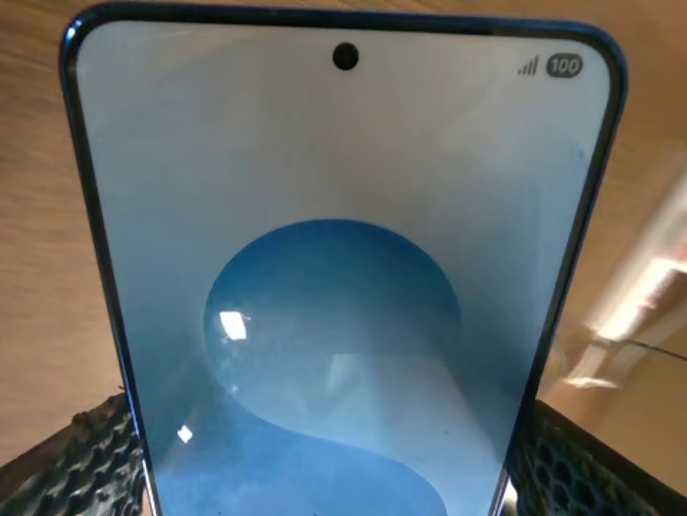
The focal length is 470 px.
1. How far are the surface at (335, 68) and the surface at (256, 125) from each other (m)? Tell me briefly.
The Euclidean distance from the surface at (335, 68) to the surface at (256, 125) measures 0.014 m.
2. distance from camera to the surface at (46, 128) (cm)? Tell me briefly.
The surface at (46, 128) has a depth from the camera of 12.6 cm.
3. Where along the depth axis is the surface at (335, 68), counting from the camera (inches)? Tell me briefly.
Seen from the camera, the surface at (335, 68) lies at a depth of 2.5 in.
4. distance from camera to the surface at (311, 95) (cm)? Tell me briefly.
The estimated depth of the surface at (311, 95) from the camera is 6.6 cm.
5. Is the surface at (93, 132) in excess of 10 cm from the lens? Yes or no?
no
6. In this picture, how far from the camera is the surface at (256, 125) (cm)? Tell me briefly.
The distance between the lens and the surface at (256, 125) is 6.8 cm.
